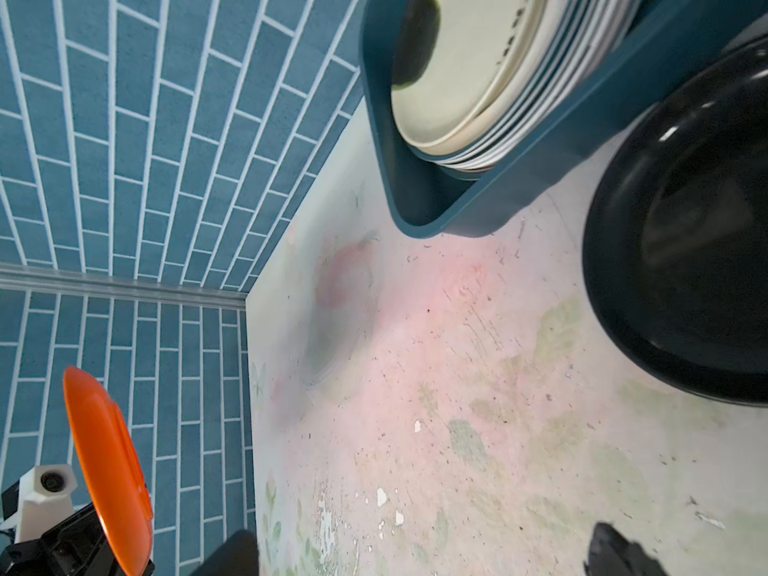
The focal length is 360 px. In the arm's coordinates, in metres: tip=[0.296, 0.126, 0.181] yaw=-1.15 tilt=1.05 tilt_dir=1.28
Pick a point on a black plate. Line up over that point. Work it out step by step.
Black plate: pixel (754, 234)
Where the gripper would land: (662, 465)
Offset right in the image ≈ 0.049 m
Offset up in the image ≈ 0.104 m
Image right, in the arm's axes = (cos(yaw), sin(yaw)) = (cos(-1.15), sin(-1.15)) = (0.408, -0.913)
Image up, in the arm's axes = (-sin(yaw), cos(yaw)) = (0.913, 0.408)
Move = offset right · image right + offset up · image up = 0.049 · (0.408, -0.913) + 0.104 · (0.913, 0.408) = (0.115, -0.002) m
Target = tip + move = (0.296, 0.126) + (0.115, -0.002) = (0.411, 0.124) m
Length of the move = √(0.115² + (-0.002)²) = 0.115 m
Lined up already (within 0.02 m)? 0.115 ≥ 0.02, so no
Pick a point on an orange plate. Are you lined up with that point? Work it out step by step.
Orange plate: pixel (105, 451)
Where the gripper would land: (662, 465)
Offset right in the image ≈ -0.211 m
Offset up in the image ≈ 0.004 m
Image right, in the arm's axes = (cos(yaw), sin(yaw)) = (cos(-1.15), sin(-1.15)) = (0.408, -0.913)
Image up, in the arm's axes = (-sin(yaw), cos(yaw)) = (0.913, 0.408)
Move = offset right · image right + offset up · image up = -0.211 · (0.408, -0.913) + 0.004 · (0.913, 0.408) = (-0.082, 0.194) m
Target = tip + move = (0.296, 0.126) + (-0.082, 0.194) = (0.214, 0.320) m
Length of the move = √((-0.082)² + 0.194²) = 0.211 m
Lined up (within 0.02 m)? 0.211 ≥ 0.02, so no
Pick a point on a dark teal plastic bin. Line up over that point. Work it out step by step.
Dark teal plastic bin: pixel (679, 36)
Where the gripper would land: (662, 465)
Offset right in the image ≈ 0.040 m
Offset up in the image ≈ 0.178 m
Image right, in the arm's axes = (cos(yaw), sin(yaw)) = (cos(-1.15), sin(-1.15)) = (0.408, -0.913)
Image up, in the arm's axes = (-sin(yaw), cos(yaw)) = (0.913, 0.408)
Move = offset right · image right + offset up · image up = 0.040 · (0.408, -0.913) + 0.178 · (0.913, 0.408) = (0.179, 0.036) m
Target = tip + move = (0.296, 0.126) + (0.179, 0.036) = (0.475, 0.162) m
Length of the move = √(0.179² + 0.036²) = 0.183 m
Lined up already (within 0.02 m)? 0.183 ≥ 0.02, so no
